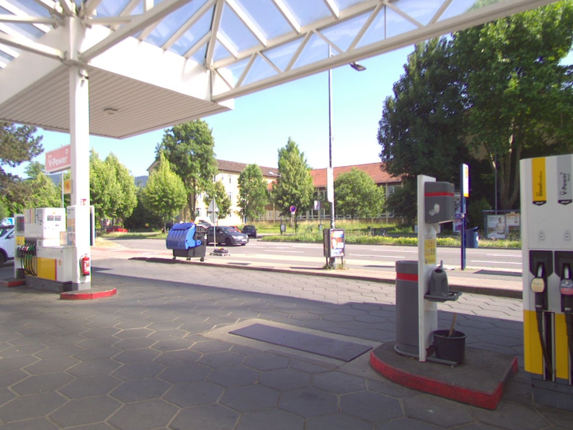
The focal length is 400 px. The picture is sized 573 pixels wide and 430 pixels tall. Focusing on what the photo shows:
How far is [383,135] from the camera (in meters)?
41.6

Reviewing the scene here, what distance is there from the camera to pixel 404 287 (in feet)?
30.8

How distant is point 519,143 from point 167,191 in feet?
111

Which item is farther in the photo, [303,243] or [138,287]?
[303,243]

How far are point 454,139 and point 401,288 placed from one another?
33052 mm

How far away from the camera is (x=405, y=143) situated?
3930 cm

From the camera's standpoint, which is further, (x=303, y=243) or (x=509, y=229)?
(x=509, y=229)

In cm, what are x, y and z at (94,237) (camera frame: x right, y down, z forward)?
(-429, 48, 851)

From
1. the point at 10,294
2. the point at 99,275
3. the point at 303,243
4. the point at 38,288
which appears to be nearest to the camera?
the point at 10,294

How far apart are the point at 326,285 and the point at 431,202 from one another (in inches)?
1411

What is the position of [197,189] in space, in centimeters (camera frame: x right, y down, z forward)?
(-1610, -451, 7023)

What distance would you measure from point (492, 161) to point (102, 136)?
36863 millimetres

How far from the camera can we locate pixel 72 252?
834cm

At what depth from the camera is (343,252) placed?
13284 mm

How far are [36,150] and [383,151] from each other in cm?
3256

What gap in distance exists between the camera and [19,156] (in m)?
27.5

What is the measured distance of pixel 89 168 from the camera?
868 centimetres

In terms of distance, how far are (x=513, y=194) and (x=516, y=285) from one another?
111 ft

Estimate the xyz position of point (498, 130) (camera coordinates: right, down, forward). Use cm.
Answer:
(1965, -757, 3832)

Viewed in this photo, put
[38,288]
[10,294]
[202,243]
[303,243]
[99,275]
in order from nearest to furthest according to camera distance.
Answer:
[10,294] → [38,288] → [99,275] → [202,243] → [303,243]

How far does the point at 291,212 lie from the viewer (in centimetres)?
4000

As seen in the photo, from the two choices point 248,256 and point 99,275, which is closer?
point 99,275

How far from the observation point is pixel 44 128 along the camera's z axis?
13.4 m
